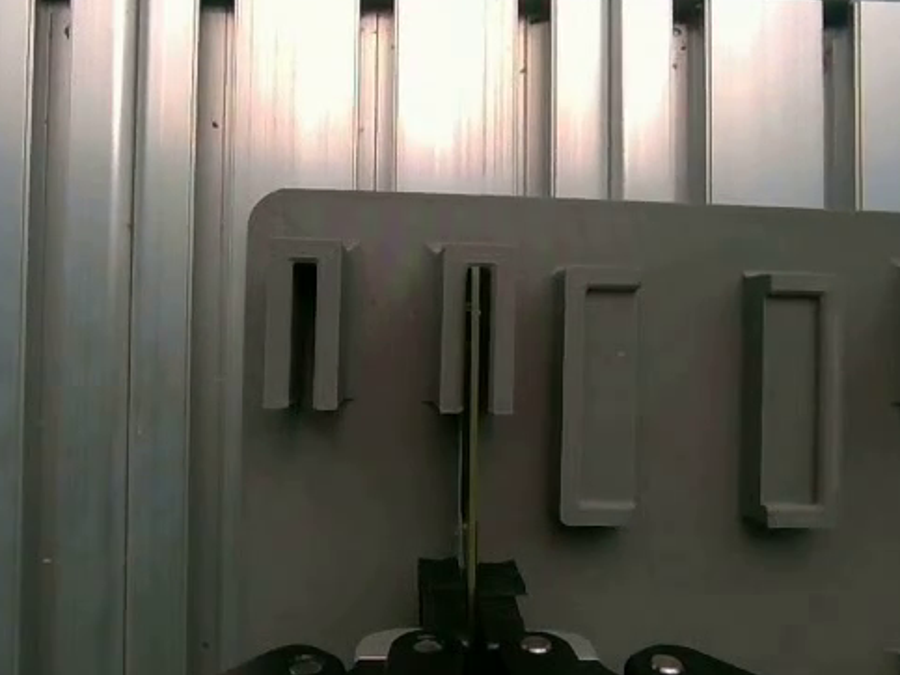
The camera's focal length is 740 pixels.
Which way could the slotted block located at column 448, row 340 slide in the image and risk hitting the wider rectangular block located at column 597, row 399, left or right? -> right
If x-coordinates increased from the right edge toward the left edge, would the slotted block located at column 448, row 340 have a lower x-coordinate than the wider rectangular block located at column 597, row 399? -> no
